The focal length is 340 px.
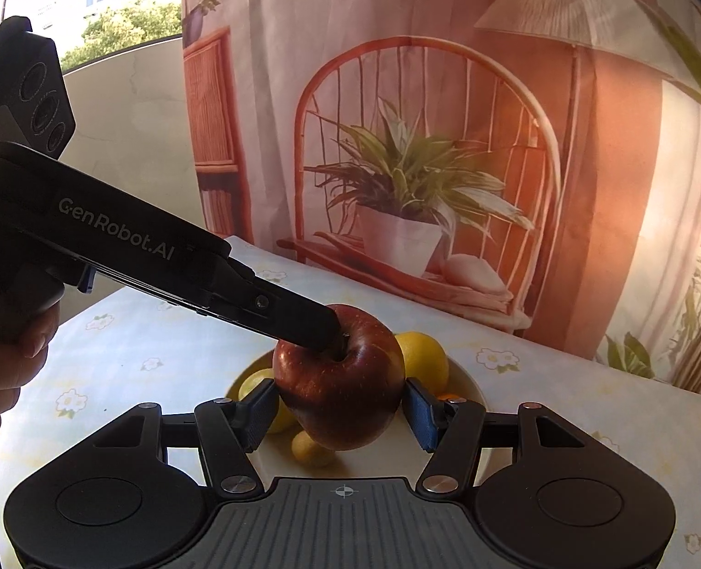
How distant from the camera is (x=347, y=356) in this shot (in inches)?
4.85

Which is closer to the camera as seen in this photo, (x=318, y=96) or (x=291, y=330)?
(x=291, y=330)

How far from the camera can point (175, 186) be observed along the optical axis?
0.88 metres

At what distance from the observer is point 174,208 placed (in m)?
0.90

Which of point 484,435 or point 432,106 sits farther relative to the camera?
point 432,106

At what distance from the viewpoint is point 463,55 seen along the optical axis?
31.4 cm

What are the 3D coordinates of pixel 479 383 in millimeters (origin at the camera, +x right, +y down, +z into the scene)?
(114, 86, 279)

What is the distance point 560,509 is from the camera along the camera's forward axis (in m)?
0.04

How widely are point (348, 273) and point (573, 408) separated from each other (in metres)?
0.41

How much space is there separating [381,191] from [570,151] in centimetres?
26.0

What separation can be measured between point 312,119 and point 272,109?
88 mm

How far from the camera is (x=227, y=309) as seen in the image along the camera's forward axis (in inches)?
3.97

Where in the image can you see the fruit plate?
(471, 391)

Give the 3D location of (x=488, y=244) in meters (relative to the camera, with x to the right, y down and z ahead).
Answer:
(0.174, -0.052, 0.409)

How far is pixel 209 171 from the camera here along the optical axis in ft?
2.20

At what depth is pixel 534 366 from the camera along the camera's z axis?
0.959 ft

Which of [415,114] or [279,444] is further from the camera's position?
[415,114]

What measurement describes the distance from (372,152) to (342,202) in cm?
10.0
